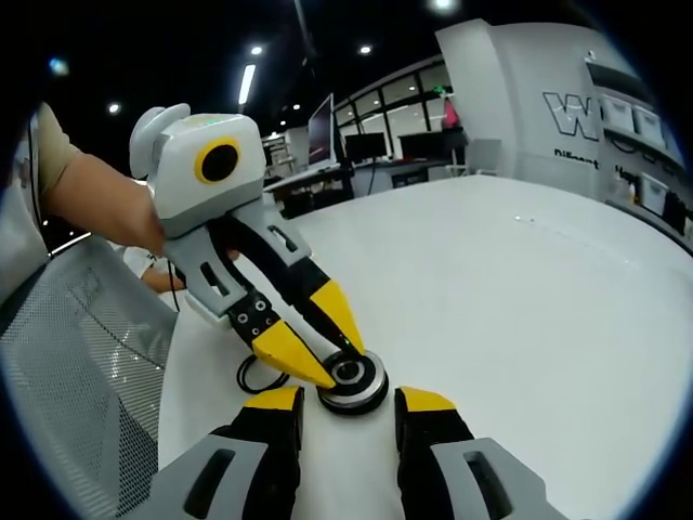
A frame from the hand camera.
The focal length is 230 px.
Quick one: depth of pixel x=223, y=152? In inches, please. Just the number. 3.7
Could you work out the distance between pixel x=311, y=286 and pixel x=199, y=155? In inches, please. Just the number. 3.8
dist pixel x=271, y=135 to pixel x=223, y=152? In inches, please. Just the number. 187.6
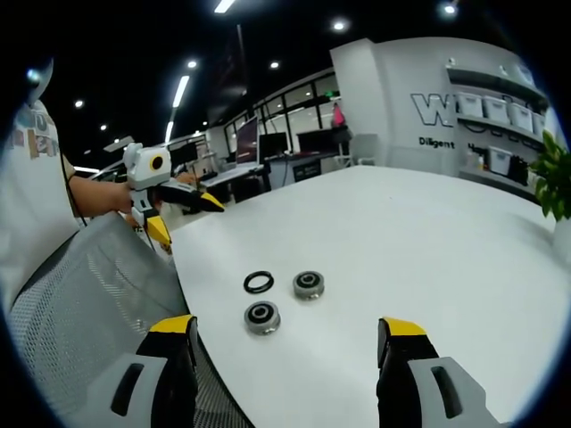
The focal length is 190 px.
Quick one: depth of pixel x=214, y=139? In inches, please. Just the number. 155.7
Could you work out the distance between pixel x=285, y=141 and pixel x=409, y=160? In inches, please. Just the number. 73.8
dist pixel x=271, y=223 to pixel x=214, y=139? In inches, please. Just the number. 173.2
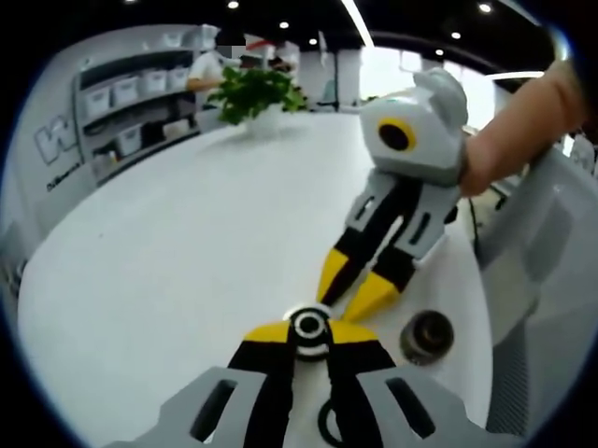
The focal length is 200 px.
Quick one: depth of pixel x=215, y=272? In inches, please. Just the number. 7.2
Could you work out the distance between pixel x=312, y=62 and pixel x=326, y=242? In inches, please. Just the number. 196.3
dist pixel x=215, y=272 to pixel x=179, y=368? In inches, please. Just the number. 4.1
